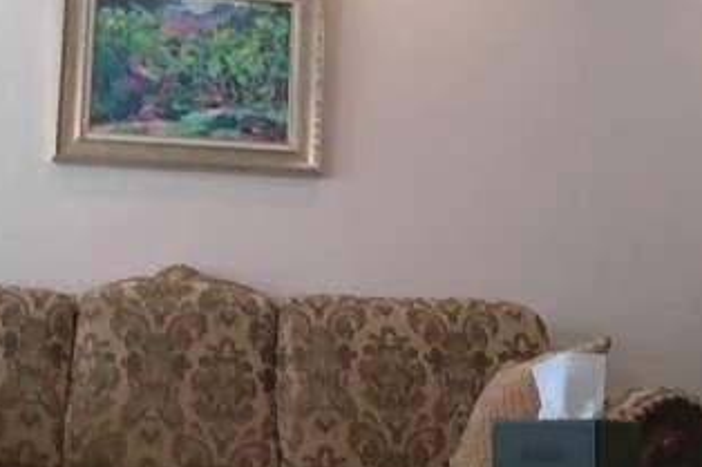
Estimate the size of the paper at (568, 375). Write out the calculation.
Real span ~ 7.1 cm
Edges: (568, 351), (568, 418)
Span in the image = 418 - 351 = 67 px
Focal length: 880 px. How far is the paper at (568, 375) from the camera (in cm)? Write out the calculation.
Distance = focal length * real span / span in the image = 880 * 7.1 / 67 = 93.3 cm
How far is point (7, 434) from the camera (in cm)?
207.5
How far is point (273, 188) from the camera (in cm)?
261.2
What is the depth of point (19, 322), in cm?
217.9
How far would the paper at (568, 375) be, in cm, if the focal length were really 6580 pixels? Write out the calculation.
Distance = focal length * real span / span in the image = 6580 * 7.1 / 67 = 697.3 cm
